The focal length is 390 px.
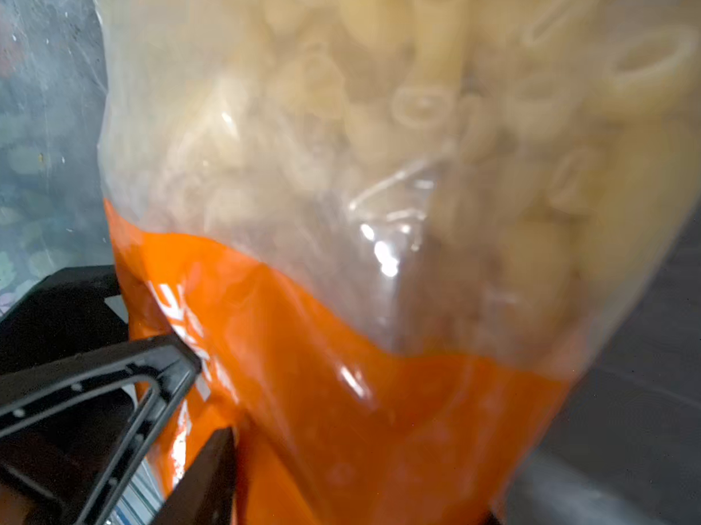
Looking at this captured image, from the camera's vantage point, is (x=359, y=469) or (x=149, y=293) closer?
(x=359, y=469)

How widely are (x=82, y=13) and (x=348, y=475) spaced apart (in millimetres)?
254

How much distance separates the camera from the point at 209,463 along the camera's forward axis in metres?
0.080

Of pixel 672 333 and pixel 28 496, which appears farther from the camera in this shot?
pixel 28 496

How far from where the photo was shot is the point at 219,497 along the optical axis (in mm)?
79

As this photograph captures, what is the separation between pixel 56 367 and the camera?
111mm

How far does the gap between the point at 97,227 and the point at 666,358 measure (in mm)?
287

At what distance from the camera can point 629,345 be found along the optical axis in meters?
0.090

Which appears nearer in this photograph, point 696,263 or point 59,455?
point 696,263

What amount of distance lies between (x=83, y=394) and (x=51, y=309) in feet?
0.207

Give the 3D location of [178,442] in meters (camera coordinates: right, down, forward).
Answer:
(-0.053, 0.051, 0.118)

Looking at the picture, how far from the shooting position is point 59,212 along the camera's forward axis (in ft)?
0.932

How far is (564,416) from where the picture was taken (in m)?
0.102

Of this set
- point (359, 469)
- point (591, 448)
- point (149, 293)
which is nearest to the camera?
point (359, 469)

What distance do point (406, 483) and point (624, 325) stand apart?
0.057 metres

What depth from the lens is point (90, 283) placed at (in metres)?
0.150

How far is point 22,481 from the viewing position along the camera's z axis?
4.59 inches

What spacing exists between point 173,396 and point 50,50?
0.812ft

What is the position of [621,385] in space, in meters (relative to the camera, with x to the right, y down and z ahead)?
(0.060, 0.025, 0.093)

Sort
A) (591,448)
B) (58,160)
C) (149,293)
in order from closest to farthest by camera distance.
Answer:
(591,448) < (149,293) < (58,160)

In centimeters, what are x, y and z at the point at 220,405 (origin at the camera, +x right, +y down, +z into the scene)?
(-3.3, 3.3, 9.7)

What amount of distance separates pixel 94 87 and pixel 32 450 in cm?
17.9

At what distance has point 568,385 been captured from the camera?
9.8 centimetres
